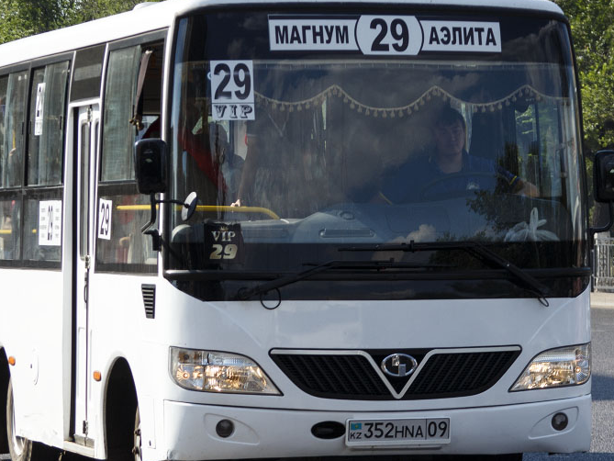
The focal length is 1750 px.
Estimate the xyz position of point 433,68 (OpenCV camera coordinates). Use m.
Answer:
(0.63, -0.81, 8.76)

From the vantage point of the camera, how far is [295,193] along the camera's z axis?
27.7 ft

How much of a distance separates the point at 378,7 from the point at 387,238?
1208 millimetres

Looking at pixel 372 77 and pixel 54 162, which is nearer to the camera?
pixel 372 77

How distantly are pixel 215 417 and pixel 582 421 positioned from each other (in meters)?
1.87

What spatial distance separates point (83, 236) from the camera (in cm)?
980

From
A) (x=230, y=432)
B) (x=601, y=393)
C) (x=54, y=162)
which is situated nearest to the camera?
(x=230, y=432)

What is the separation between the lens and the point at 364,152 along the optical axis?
337 inches

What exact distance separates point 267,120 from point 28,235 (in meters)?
2.66

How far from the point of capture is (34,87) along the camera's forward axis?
35.5 feet

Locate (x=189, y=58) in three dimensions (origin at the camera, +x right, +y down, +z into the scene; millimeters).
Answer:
(-571, -837, 8526)

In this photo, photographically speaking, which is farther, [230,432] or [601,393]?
[601,393]

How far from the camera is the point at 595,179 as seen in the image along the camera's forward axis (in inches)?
360

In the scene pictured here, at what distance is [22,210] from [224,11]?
109 inches

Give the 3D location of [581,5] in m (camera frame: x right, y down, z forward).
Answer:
(6.70, -5.51, 42.60)

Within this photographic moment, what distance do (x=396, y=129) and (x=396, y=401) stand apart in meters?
1.35

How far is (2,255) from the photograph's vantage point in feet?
36.8

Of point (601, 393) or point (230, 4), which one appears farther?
point (601, 393)

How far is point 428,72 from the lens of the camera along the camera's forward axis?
344 inches

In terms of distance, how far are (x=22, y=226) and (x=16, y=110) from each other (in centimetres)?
82

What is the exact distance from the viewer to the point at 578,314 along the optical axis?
8747mm

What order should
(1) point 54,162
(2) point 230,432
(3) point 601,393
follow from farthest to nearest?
(3) point 601,393
(1) point 54,162
(2) point 230,432

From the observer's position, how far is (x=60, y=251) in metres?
10.1
